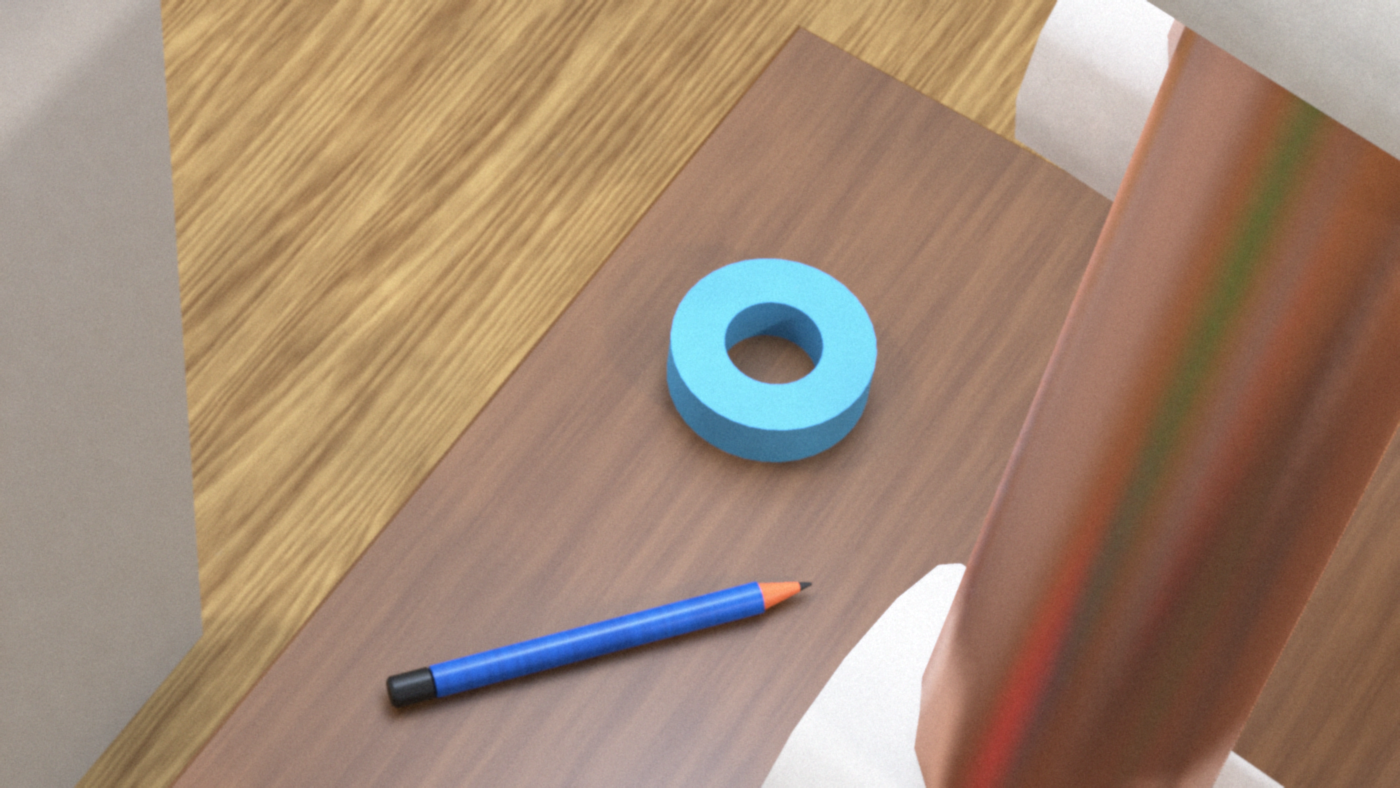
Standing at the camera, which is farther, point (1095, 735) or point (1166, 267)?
point (1095, 735)

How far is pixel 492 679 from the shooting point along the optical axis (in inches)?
43.70

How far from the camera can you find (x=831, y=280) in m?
1.186

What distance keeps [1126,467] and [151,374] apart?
0.988 meters

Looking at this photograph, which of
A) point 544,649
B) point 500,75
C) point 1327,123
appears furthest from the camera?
point 500,75

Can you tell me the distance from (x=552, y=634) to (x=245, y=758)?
0.100m

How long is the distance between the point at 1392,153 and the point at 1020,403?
0.489m

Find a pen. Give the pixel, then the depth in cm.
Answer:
[586, 642], 111.6 cm

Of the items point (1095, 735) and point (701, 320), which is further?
point (701, 320)

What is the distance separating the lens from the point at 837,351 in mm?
1171

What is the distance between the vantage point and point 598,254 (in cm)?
212.5

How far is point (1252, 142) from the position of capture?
72.6 cm

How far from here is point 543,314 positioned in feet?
6.886

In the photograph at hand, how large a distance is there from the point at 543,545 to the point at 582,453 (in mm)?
37

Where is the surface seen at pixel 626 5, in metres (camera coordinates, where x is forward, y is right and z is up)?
(2.229, -0.045, 0.237)

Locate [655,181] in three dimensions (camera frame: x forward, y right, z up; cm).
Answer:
(215.7, -2.6, 12.6)

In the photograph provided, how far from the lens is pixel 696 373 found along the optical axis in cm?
116.2

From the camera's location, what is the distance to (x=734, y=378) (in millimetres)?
1162
